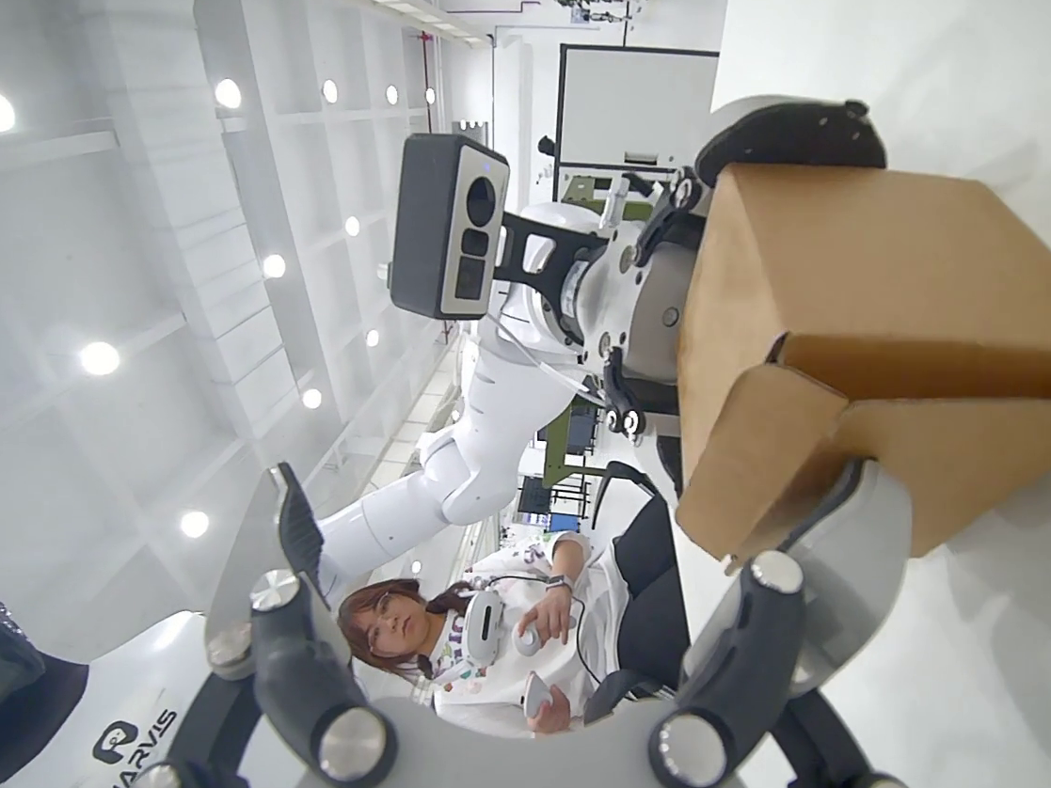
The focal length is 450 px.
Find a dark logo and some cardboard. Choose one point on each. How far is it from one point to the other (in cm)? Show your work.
Dark logo: pixel (118, 733), depth: about 31.4 cm
Cardboard: pixel (896, 320), depth: about 8.6 cm
Difference across the image: about 49.2 cm
Depth difference = 31.4 - 8.6 = 22.8 cm
Total distance = sqrt(difference across the image^2 + depth difference^2) = sqrt(49.2^2 + 22.8^2) = 54.2 cm
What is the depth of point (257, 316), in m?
4.560
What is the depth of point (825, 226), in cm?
10.9
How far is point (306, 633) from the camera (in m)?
0.073
